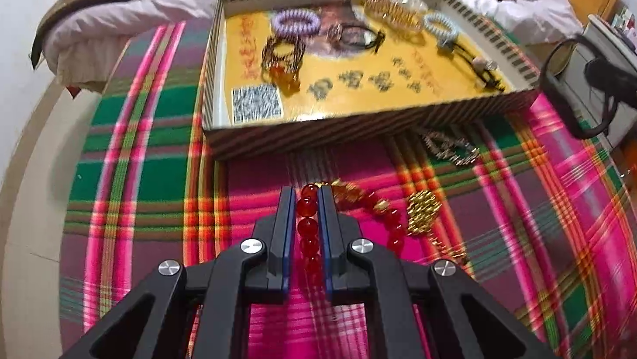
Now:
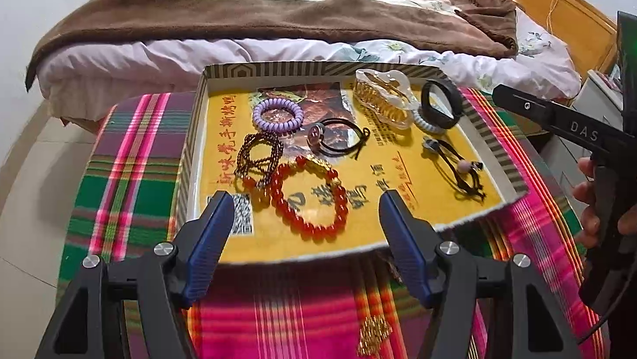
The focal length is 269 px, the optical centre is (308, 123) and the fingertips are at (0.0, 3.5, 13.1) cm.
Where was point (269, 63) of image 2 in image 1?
out of view
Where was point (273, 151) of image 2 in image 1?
[295, 47]
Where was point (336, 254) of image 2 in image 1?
[374, 111]
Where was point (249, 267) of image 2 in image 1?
[285, 132]
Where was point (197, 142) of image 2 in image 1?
[219, 48]
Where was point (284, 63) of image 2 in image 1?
out of view
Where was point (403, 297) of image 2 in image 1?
[445, 173]
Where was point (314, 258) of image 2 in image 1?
[351, 115]
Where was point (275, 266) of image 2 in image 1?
[312, 130]
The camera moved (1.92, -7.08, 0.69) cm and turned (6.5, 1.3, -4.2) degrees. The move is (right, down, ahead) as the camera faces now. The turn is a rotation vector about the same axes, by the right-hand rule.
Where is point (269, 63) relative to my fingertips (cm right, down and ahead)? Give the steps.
In image 1: out of view, so can't triangulate
Estimated depth: about 31.9 cm
Right of the camera: about -4.7 cm
Down from the camera: about -7.3 cm
Offset = (right, down, depth) - fingertips = (-4.7, -7.3, 31.9) - (0.0, 3.5, 13.1) = (-4.7, -10.8, 18.8) cm
If I closed now, would that point be between the fingertips? no
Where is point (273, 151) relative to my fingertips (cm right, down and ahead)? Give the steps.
In image 1: (295, 47)
Lens distortion: small
Without the rotation = (295, 47) rotated by (-6.5, -1.3, 4.2) degrees = (294, 78)
Disparity in y = 78 - 151 = -73 px
Pixels from centre = 78 - 123 = -45 px
Depth = (focal length * move down - pixels from centre * move ahead) / disparity = (269 * (-7.08) - (-45) * 0.69) / (-73) = (-1904.52 - (-31.05)) / (-73) = -1873.47 / (-73) = 25.7 cm
Right of the camera = (x - centre x) * depth / focal length = (273 - 308) * 25.7 / 269 = -3.3 cm
Down from the camera = (y - centre y) * depth / focal length = (151 - 123) * 25.7 / 269 = 2.7 cm
Offset = (right, down, depth) - fingertips = (-3.3, 2.7, 25.7) - (0.0, 3.5, 13.1) = (-3.3, -0.8, 12.6) cm
If I closed now, would that point be between the fingertips? no
